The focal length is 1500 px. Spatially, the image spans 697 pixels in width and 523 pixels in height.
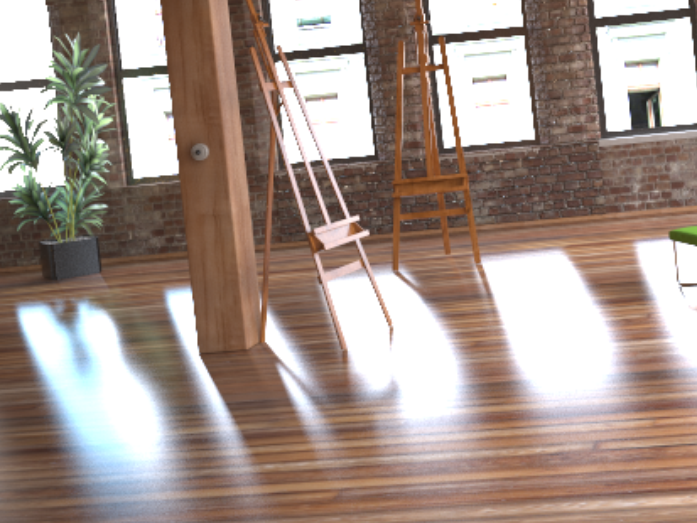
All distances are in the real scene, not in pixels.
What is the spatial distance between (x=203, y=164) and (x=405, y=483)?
137 inches

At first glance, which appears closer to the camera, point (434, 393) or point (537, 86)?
point (434, 393)

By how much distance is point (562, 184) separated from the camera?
509 inches

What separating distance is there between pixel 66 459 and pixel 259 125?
7.25 metres

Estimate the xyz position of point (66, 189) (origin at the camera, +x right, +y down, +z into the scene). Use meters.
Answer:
(-2.58, -0.69, 14.32)

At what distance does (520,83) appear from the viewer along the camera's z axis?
1305cm

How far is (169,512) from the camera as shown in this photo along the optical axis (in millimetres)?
5632

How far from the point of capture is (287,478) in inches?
231

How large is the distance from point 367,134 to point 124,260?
252cm

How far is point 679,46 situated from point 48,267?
18.9 ft

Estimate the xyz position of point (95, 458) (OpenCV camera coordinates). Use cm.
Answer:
(-104, 80, 662)

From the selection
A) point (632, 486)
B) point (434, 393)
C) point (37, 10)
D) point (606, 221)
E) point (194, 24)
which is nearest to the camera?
point (632, 486)

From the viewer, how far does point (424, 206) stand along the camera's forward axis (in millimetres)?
13280

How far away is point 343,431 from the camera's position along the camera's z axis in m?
6.48

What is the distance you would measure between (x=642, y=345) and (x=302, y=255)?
5.81m

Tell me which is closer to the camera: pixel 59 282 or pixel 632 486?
pixel 632 486

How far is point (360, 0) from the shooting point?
1331cm

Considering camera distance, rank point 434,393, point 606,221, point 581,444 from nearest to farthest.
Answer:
point 581,444, point 434,393, point 606,221

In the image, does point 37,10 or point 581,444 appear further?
point 37,10

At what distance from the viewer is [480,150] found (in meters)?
13.2

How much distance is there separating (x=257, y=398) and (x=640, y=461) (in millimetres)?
2449

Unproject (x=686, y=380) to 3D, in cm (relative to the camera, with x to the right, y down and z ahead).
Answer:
(147, 53, 652)

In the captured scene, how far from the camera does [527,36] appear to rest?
12948 millimetres
